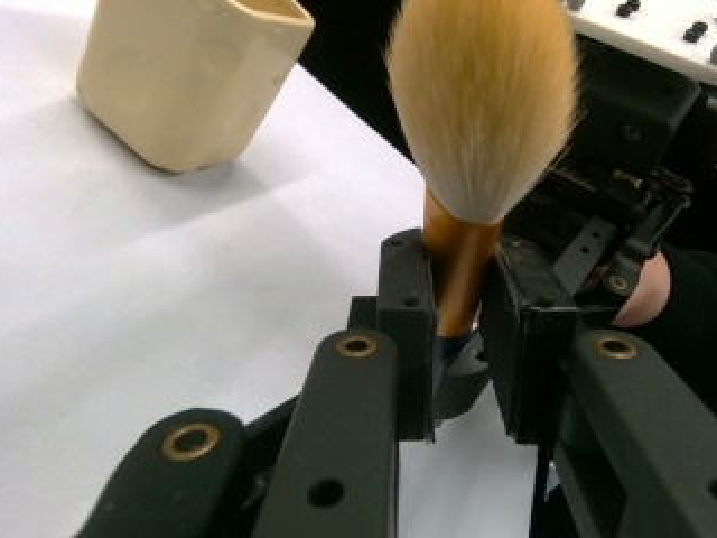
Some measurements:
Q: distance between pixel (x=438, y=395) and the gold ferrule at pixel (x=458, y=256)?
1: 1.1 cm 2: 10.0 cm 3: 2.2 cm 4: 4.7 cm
4
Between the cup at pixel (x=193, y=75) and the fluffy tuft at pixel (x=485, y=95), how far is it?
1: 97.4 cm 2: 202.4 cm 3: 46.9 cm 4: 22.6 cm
4
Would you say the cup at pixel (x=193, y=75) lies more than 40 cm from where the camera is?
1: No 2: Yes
1
